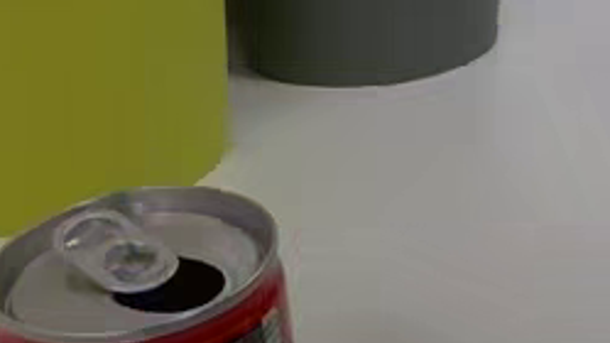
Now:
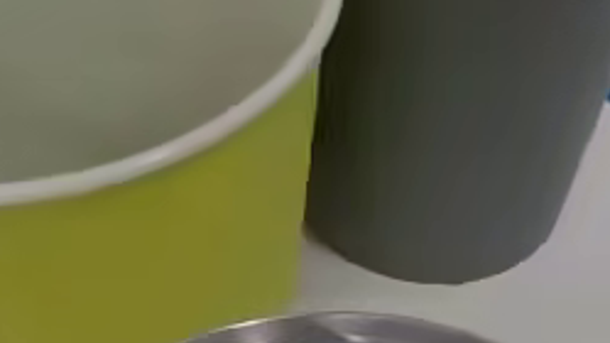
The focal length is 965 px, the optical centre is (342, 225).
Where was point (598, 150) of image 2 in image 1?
[524, 20]
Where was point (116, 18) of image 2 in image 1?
out of view
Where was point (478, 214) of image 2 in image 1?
out of view
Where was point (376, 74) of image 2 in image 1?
out of view
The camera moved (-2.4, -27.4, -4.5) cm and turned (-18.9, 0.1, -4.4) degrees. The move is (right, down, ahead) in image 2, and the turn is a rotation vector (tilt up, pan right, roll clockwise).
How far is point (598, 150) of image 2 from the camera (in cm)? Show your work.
In image 1: (524, 20)
Lens distortion: small
With the camera's turn undone = (524, 20) rotated by (18.9, -0.1, 4.4) degrees = (578, -334)
Parallax in y = -334 - 150 = -484 px
Pixels from centre = -334 - 225 = -559 px
Depth = (focal length * move down - pixels from centre * move ahead) / parallax = (965 * (-27.4) - (-559) * (-4.5)) / (-484) = (-26441 - 2515.5) / (-484) = -28956.5 / (-484) = 59.8 cm
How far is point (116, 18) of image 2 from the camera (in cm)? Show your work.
In image 1: out of view, so can't triangulate
Depth ~ 42.5 cm
